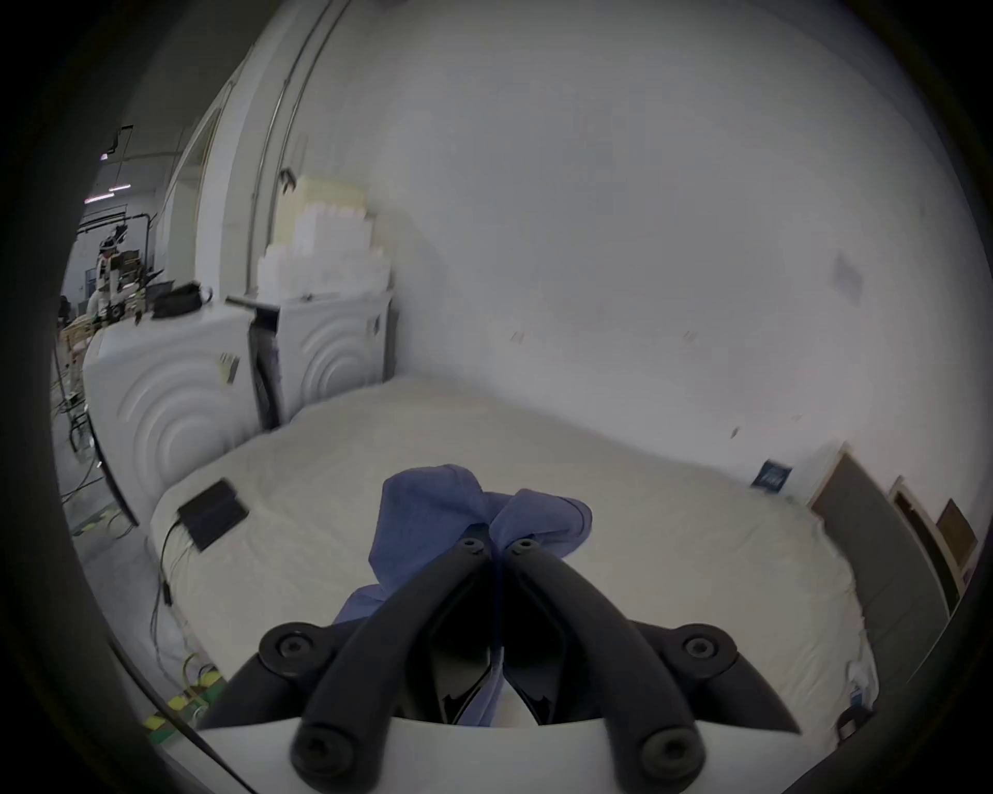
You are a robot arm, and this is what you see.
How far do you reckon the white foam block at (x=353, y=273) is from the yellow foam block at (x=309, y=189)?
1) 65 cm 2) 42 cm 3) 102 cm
2
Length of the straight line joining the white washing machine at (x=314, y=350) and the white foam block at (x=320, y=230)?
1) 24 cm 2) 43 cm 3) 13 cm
2
